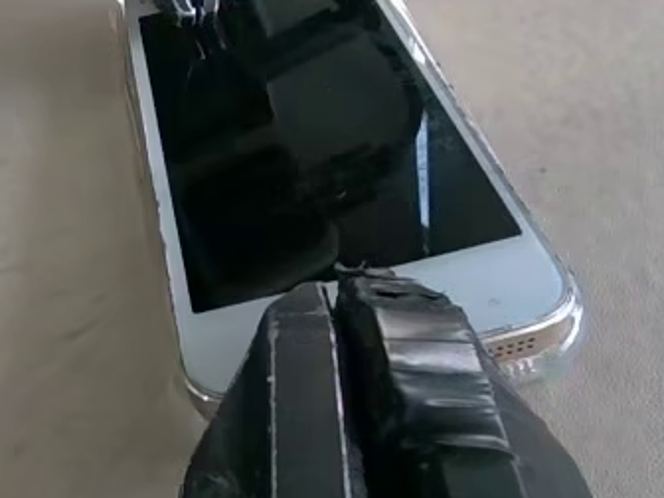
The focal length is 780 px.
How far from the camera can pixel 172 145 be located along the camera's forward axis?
0.152 m

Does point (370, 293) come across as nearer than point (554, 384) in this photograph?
Yes

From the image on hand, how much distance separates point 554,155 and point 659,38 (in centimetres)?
4.2

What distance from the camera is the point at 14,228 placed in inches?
5.76

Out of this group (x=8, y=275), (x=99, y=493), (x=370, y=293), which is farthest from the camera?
(x=8, y=275)

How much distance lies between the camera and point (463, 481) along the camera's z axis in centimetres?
6.1

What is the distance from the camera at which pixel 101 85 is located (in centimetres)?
16.7

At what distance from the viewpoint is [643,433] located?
0.115 metres

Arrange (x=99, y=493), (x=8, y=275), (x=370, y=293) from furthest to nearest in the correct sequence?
(x=8, y=275) > (x=99, y=493) > (x=370, y=293)

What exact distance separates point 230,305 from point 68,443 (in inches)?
1.33

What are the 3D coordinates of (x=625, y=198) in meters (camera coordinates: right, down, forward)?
(0.051, -0.009, 0.141)

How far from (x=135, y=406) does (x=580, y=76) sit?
0.108 meters

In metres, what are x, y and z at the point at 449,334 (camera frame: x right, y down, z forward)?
(0.011, 0.008, 0.078)

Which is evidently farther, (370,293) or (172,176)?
(172,176)

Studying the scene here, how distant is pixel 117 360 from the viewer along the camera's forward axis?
0.414 ft

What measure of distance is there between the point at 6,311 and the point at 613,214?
0.107m

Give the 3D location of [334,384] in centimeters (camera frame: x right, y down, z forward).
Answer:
(0.0, 1.2, 7.1)

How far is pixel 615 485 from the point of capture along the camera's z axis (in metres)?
0.111

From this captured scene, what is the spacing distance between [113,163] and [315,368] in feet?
0.316

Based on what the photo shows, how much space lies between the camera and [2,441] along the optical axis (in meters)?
0.119

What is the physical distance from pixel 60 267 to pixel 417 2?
9.8cm

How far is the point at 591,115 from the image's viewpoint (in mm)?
154

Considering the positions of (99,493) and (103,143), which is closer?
(99,493)
